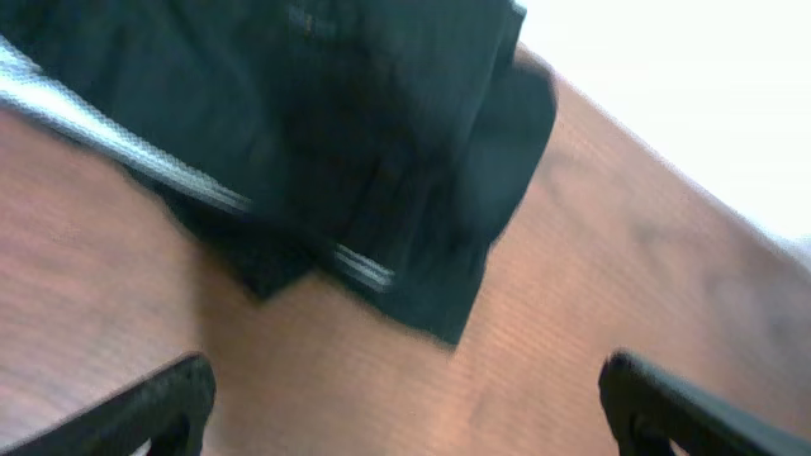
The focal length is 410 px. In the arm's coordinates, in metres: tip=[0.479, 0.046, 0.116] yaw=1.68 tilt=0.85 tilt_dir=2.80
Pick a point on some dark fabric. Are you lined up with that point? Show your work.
Dark fabric: pixel (352, 108)
Spot straight below the gripper: (294, 359)
Gap right in the image: about 0.010 m
Gap up in the image: about 0.122 m
Image right, in the arm's axes = (cos(yaw), sin(yaw)) = (cos(1.68), sin(1.68)) = (-0.109, 0.994)
Image up, in the arm's axes = (-sin(yaw), cos(yaw)) = (-0.994, -0.109)
Move = gap right * image right + gap up * image up = 0.010 * (-0.109, 0.994) + 0.122 * (-0.994, -0.109) = (-0.122, -0.003) m
Goal = tip + move = (0.479, 0.046) + (-0.122, -0.003) = (0.357, 0.043) m
Length of the move = sqrt((-0.122)^2 + (-0.003)^2) = 0.122 m
Lined up (within 0.02 m)? 0.122 >= 0.02, so no
